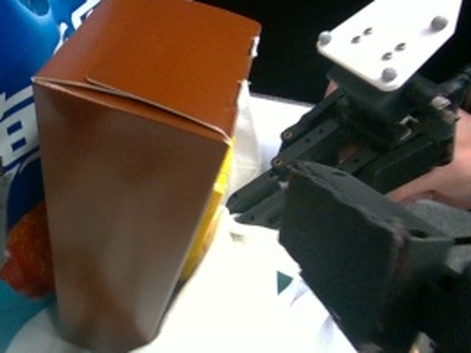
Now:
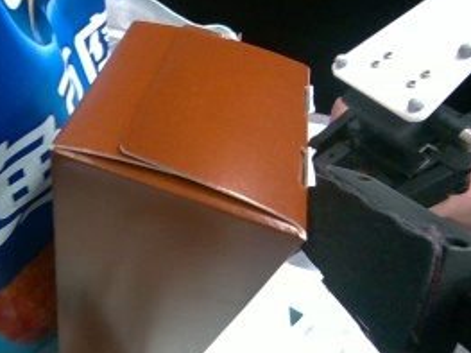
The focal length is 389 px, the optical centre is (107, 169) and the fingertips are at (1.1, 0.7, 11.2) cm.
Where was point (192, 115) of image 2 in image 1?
[151, 55]
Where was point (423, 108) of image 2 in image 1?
[396, 77]
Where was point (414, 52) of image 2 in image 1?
[392, 26]
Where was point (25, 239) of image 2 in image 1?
[25, 190]
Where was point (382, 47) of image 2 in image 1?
[363, 23]
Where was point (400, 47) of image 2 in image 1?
[379, 22]
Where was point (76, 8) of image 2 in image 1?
out of view
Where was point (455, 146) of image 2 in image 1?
[432, 116]
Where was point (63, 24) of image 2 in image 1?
[60, 1]
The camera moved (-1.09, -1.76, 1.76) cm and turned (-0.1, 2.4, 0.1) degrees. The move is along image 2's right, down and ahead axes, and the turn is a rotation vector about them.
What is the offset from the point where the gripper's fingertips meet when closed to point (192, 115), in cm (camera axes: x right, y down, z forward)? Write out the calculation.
In image 1: (151, 55)
Lens distortion: small
Without the rotation = (151, 55) rotated by (0.1, -2.4, -0.1) degrees = (134, 55)
Shift in y = 55 - 115 = -60 px
Pixels from centre = 55 - 169 = -114 px
Depth = (focal length · move down - pixels from centre · move ahead) / shift = (389 · (-1.76) - (-114) · 1.76) / (-60) = (-684.64 - (-200.64)) / (-60) = -484 / (-60) = 8.1 cm
Right of the camera = (x - centre x) · depth / focal length = (192 - 107) · 8.1 / 389 = 1.8 cm
Down from the camera = (y - centre y) · depth / focal length = (115 - 169) · 8.1 / 389 = -1.1 cm
Offset = (right, down, depth) - fingertips = (1.8, -1.1, 8.1) - (1.1, 0.7, 11.2) = (0.7, -1.8, -3.1) cm
Would the fingertips close on that exact spot? no
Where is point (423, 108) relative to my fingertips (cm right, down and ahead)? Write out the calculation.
In image 1: (396, 77)
Lens distortion: small
Without the rotation = (396, 77) rotated by (0.1, -2.4, -0.1) degrees = (371, 79)
Shift in x = 371 - 423 = -52 px
Pixels from centre = 371 - 107 = 264 px
Depth = (focal length · move right - pixels from centre · move ahead) / shift = (389 · (-1.09) - 264 · 1.76) / (-52) = (-424.01 - 464.64) / (-52) = -888.65 / (-52) = 17.1 cm
Right of the camera ≈ 14.1 cm
Down from the camera ≈ -2.7 cm
Offset = (right, down, depth) - fingertips = (14.1, -2.7, 17.1) - (1.1, 0.7, 11.2) = (13.0, -3.4, 5.9) cm
Would the fingertips close on that exact spot? no
